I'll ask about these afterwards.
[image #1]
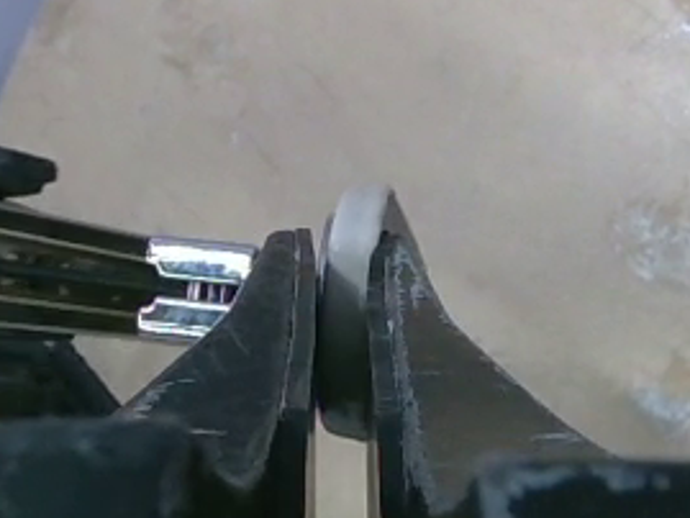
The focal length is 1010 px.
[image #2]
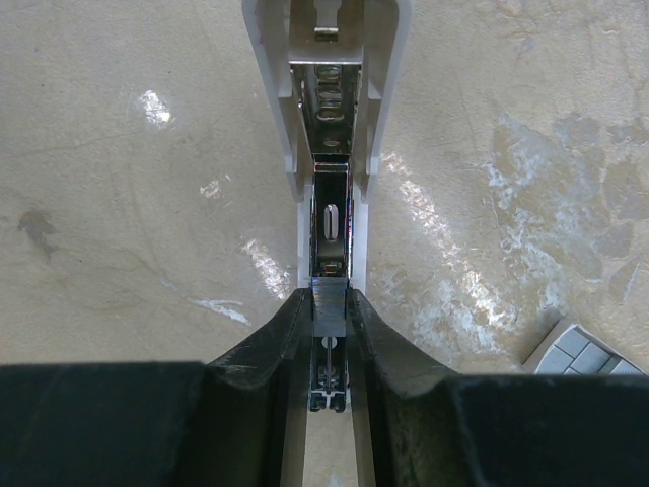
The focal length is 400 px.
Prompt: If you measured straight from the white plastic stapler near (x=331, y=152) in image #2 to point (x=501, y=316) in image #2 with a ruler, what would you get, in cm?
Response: 11.1

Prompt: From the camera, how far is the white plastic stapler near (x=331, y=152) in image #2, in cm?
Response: 13.4

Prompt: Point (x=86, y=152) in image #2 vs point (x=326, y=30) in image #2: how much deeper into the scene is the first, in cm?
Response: 8.9

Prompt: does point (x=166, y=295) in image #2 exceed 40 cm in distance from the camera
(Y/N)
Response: N.

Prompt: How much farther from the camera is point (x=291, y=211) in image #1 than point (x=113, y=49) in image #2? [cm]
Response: 27.8

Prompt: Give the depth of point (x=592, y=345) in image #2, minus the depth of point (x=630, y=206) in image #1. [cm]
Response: -14.9

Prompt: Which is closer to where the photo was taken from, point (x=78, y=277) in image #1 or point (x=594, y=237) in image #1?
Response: point (x=78, y=277) in image #1

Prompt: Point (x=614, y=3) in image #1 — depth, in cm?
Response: 34.5

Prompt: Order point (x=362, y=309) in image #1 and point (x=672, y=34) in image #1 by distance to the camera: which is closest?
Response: point (x=362, y=309) in image #1

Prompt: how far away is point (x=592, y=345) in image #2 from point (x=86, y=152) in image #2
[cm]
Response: 24.1

